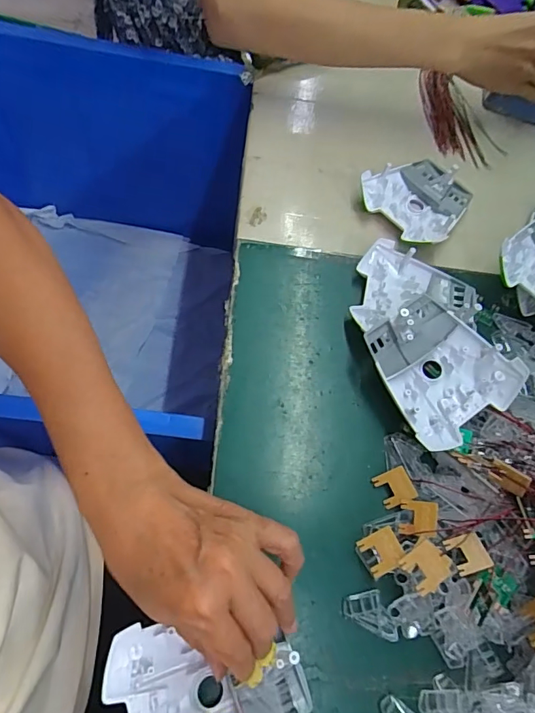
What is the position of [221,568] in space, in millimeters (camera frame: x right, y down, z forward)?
(-24, 110, 235)

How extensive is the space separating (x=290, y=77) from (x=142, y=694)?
599 mm

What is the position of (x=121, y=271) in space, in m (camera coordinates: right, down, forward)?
(-0.265, -0.155, 0.826)

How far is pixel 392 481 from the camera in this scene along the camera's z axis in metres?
0.34

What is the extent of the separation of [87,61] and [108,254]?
1.050ft

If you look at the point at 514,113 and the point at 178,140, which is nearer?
the point at 514,113

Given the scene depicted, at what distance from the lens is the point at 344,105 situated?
0.53 metres

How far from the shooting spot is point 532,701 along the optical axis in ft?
0.92

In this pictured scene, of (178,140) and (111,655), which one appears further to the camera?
(178,140)

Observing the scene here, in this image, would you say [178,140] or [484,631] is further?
[178,140]

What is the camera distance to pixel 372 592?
312 millimetres

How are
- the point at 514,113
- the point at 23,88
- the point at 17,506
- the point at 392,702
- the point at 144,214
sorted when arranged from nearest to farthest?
the point at 392,702, the point at 17,506, the point at 514,113, the point at 23,88, the point at 144,214

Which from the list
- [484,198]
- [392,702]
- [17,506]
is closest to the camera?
[392,702]

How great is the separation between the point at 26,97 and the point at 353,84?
47.0 cm

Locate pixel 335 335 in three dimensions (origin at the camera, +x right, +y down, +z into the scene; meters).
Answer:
(0.060, -0.018, 0.401)

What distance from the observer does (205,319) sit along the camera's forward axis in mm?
808

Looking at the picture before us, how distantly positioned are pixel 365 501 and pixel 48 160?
2.470ft

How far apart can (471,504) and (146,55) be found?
0.61 meters

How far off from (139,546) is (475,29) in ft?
1.74

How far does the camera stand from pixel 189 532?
0.814 feet

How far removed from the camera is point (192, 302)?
821mm

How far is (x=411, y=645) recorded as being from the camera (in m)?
0.31

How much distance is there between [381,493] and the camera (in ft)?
1.14
